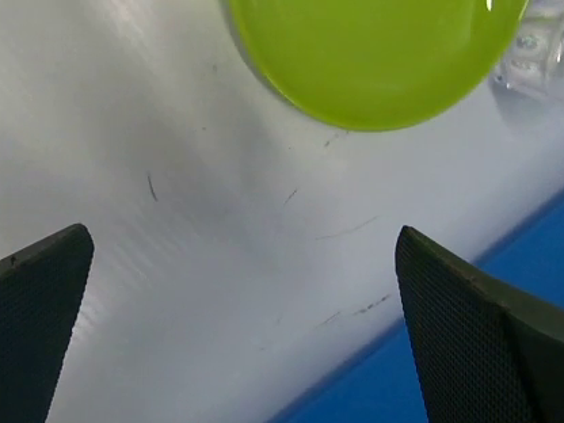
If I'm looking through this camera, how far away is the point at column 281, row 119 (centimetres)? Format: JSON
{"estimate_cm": 24.0}
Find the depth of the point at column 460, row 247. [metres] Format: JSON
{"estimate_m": 0.316}
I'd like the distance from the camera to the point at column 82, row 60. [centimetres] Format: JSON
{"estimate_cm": 19.8}
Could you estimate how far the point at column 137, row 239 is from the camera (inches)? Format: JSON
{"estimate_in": 9.2}
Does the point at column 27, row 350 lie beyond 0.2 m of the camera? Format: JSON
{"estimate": false}
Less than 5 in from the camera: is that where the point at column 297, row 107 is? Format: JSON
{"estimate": false}
